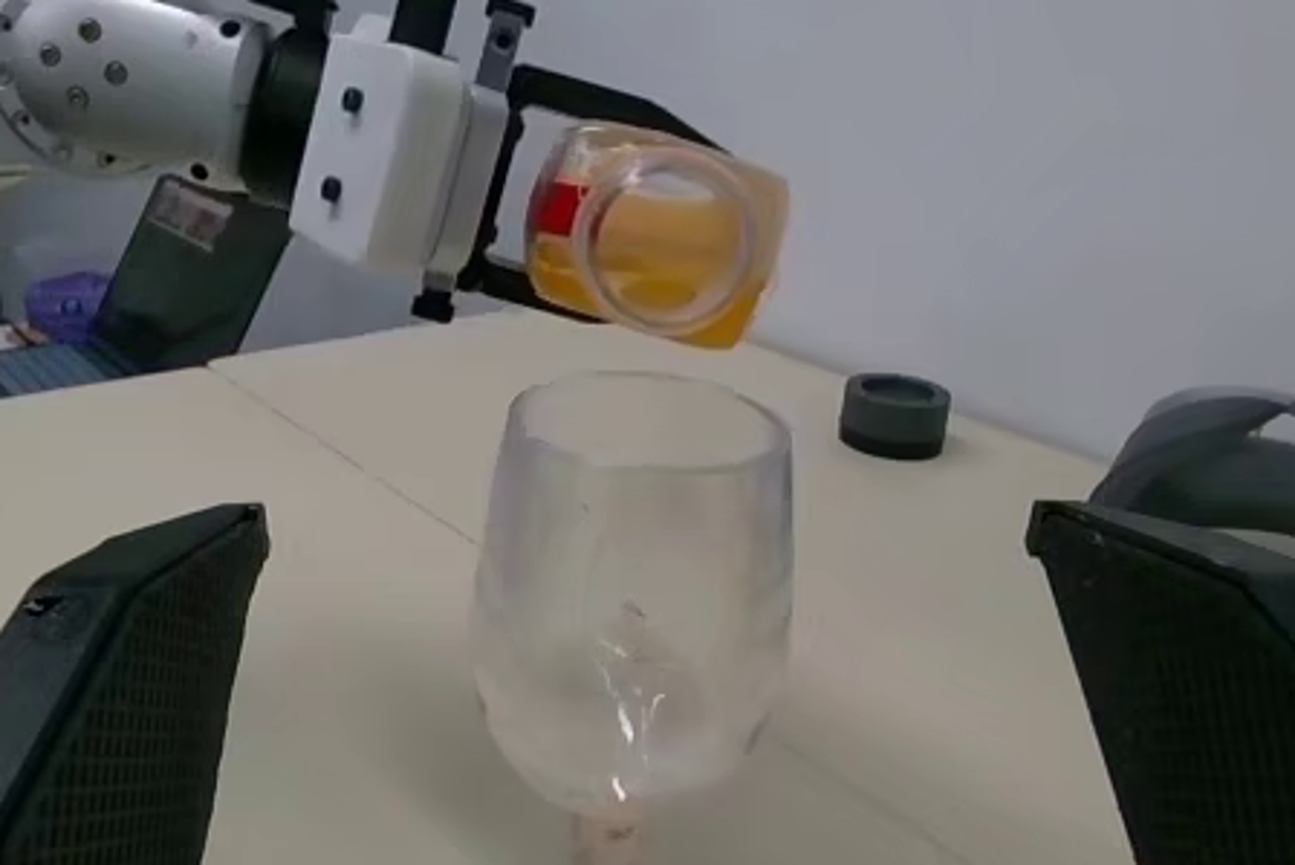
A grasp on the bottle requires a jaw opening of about 2 in.
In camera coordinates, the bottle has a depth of 10 in.
